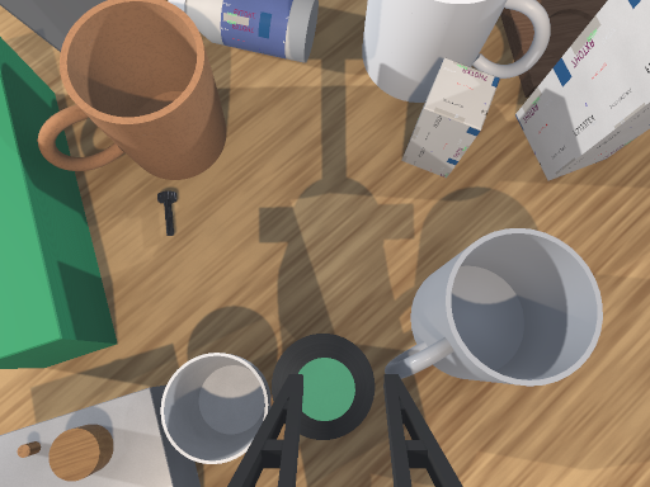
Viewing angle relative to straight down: 13°
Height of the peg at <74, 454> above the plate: 2 centimetres
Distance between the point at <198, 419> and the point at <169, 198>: 16 centimetres
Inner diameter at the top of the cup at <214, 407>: 6 centimetres
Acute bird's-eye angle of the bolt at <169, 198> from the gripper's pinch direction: 82°
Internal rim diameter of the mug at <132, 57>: 8 centimetres
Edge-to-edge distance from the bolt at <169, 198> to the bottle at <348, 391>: 12 centimetres
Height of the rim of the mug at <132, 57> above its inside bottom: 10 centimetres
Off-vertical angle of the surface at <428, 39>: 0°
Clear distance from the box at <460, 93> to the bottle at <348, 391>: 15 centimetres
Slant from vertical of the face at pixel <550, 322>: 0°
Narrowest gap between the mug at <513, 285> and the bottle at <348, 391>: 1 centimetre
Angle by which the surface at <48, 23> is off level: 0°
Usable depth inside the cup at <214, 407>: 7 centimetres
